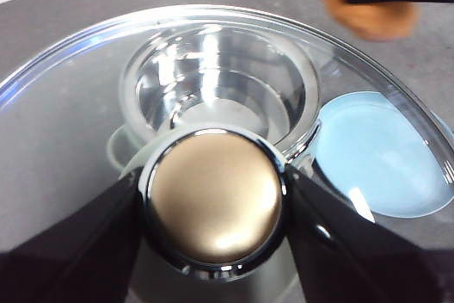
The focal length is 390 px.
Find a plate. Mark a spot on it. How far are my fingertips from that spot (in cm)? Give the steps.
Where the fingertips would meet: at (213, 177), depth: about 13.3 cm
Plate: at (379, 159), depth: about 54.7 cm
Ahead = object depth - fingertip depth = 54.7 - 13.3 = 41.4 cm
Right of the fingertips: about 23.2 cm
Down from the fingertips: about 5.8 cm
Straight-line distance = sqrt(ahead^2 + right^2 + down^2) = sqrt(41.4^2 + 23.2^2 + 5.8^2) = 47.8 cm
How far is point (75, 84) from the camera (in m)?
0.64
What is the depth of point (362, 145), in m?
0.56
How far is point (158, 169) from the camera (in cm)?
10.9
